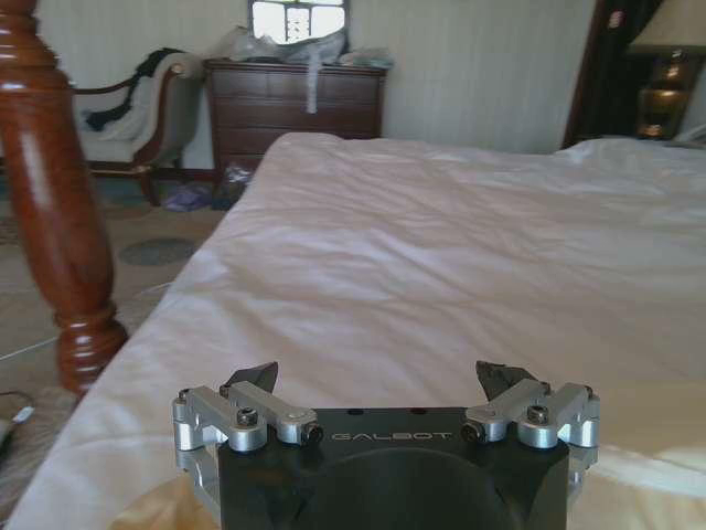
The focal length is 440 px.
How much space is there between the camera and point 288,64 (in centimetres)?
278.6

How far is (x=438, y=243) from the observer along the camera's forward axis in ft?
2.088

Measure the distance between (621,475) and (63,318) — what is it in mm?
637

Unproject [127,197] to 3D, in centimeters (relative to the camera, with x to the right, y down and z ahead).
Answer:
(-156.1, -50.6, 295.6)

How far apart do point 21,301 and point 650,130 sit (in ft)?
9.942

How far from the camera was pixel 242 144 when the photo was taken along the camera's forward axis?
9.735 ft

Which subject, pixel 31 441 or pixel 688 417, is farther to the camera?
pixel 31 441

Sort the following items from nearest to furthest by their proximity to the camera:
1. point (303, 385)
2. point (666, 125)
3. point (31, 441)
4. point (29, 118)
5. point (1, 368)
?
point (303, 385), point (29, 118), point (31, 441), point (1, 368), point (666, 125)

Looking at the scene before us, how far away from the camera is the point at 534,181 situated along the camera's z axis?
112.9 cm

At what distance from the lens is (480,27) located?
3209 millimetres

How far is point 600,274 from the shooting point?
1.984 ft

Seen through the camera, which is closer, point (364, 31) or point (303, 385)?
point (303, 385)

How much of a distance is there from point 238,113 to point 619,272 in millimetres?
2750

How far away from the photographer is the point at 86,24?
302.8cm

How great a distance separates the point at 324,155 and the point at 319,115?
6.039 ft

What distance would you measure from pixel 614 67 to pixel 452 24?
4.119ft

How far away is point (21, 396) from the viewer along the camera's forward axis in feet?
3.906

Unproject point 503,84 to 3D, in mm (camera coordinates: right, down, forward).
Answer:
(1158, -1461, 3387)

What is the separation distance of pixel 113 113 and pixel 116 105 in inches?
3.39

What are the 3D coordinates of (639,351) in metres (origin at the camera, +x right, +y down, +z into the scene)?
(0.281, 0.080, 0.428)

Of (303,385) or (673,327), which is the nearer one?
(303,385)

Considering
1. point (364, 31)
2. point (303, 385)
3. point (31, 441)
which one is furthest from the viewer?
point (364, 31)

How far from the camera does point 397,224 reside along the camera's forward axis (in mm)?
712
